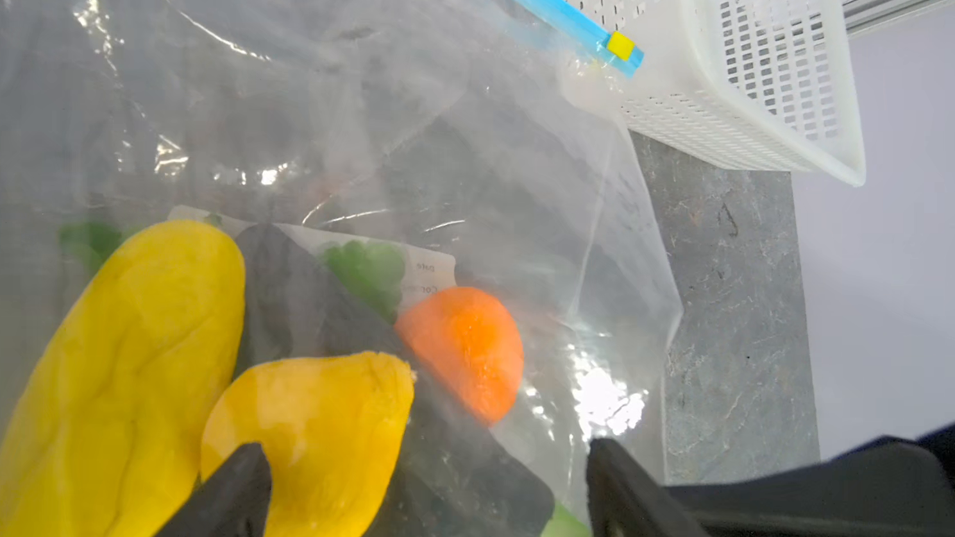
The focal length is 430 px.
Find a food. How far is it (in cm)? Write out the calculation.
Pixel: (323, 411)
Endpoints: (205, 426), (390, 475)
Size in the image = √((390 - 205)² + (475 - 426)²) = 191 px
Physical size ≈ 4.8 cm
Depth = focal length × physical size / size in the image = 430 × 4.8 / 191 = 10.8 cm
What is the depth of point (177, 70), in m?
0.172
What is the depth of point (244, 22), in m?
0.190
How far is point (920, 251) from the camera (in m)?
0.551
